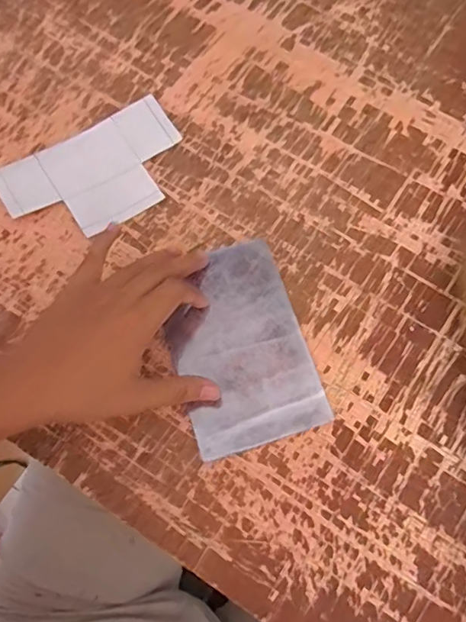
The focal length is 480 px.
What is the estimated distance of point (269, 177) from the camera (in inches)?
18.19

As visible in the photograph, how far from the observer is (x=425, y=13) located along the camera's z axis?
1.798 feet

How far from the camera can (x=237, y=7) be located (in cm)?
54.7

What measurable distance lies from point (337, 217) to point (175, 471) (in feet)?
0.860

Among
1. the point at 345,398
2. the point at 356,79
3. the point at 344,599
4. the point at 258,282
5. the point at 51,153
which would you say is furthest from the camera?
the point at 356,79

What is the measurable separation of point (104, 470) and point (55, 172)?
27.2 cm

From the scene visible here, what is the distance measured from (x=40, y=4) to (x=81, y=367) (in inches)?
17.21

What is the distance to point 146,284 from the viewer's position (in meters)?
0.357

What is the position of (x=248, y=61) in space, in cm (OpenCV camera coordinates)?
(1.6, -25.2, 51.7)

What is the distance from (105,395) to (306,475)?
0.161m

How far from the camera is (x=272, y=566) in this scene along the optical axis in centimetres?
33.2

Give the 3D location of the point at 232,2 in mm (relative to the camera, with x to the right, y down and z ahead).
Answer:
(0, -327, 550)

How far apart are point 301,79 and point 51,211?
0.918ft

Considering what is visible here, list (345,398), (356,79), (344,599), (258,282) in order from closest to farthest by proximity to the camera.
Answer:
(344,599) < (345,398) < (258,282) < (356,79)

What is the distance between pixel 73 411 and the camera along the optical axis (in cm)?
31.7

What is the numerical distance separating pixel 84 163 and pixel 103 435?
0.250 meters

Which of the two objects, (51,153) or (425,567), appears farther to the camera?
(51,153)

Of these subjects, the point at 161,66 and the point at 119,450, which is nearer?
the point at 119,450

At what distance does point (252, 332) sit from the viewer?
15.68 inches

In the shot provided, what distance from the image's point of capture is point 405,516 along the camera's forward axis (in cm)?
34.6

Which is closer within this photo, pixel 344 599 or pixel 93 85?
pixel 344 599

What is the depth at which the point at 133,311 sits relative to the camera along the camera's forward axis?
1.107 feet

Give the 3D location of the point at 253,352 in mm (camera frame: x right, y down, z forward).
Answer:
(17, 34, 391)
